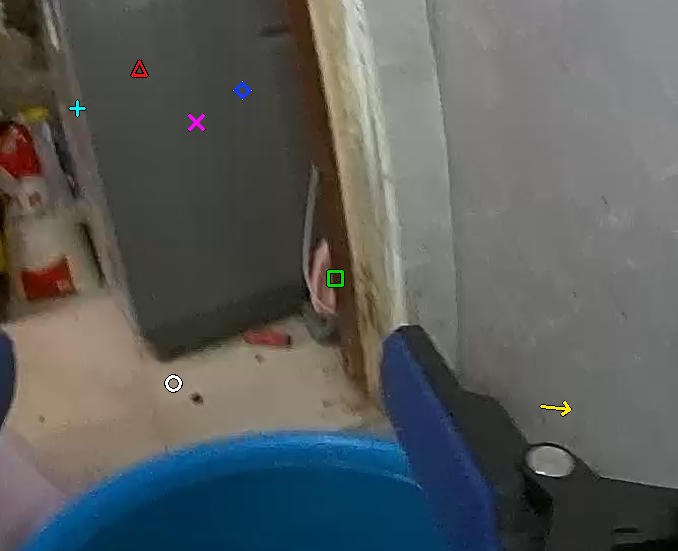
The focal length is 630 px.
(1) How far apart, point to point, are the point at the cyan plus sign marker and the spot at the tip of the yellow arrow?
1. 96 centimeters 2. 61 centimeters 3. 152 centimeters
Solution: 1
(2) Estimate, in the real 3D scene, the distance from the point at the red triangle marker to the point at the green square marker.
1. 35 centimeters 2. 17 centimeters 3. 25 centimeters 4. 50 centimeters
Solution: 4
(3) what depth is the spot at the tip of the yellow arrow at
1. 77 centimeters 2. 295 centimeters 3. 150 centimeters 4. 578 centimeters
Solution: 1
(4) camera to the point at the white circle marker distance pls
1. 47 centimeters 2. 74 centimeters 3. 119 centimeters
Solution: 3
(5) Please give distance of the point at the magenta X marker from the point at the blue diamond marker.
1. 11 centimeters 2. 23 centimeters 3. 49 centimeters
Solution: 1
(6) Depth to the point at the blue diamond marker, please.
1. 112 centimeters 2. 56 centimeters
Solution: 1
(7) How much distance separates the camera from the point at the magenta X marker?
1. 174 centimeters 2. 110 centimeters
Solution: 2
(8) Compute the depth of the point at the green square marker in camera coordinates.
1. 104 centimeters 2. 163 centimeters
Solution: 1
